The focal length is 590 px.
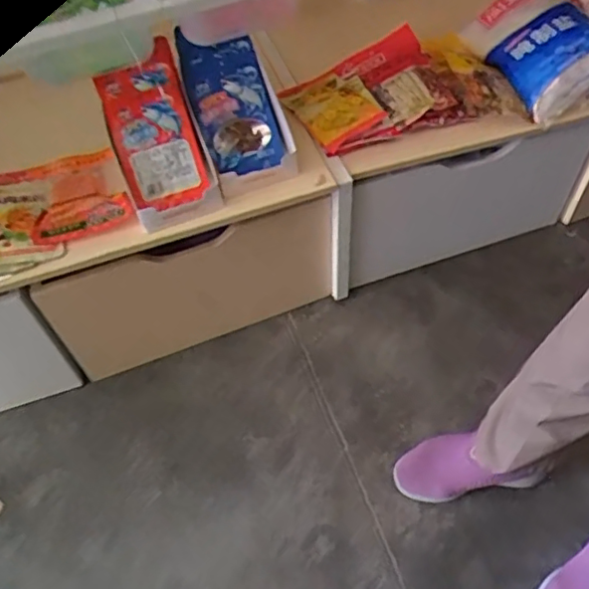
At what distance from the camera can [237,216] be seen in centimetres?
88.1

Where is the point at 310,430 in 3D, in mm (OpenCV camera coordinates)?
(28, 234, 1020)

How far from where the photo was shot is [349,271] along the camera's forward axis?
1.077m

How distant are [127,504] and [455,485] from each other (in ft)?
1.699

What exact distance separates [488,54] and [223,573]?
94.7 centimetres

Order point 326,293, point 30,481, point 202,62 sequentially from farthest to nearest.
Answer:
point 326,293 > point 30,481 > point 202,62

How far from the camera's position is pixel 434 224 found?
1141mm

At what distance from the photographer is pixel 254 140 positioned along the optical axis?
88.8cm

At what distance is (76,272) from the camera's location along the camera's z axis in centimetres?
87.1

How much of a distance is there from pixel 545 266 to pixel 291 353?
0.559 metres

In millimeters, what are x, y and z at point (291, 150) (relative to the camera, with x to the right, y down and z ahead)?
(-5, -210, 868)

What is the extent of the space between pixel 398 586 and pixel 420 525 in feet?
0.315

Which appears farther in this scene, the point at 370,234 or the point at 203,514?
the point at 370,234

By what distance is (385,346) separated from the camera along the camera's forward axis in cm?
110.2

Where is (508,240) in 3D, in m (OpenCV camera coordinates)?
(0.444, -0.112, 1.228)

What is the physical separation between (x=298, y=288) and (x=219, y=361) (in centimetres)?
19.9

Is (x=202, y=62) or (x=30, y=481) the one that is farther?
(x=30, y=481)

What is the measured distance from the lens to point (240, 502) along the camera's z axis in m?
0.951

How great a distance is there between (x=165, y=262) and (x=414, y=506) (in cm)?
54.7

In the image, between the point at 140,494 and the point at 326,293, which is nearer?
the point at 140,494

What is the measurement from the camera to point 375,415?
3.390 ft

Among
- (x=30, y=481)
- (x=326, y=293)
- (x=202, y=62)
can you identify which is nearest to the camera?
(x=202, y=62)

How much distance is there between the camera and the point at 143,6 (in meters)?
0.627
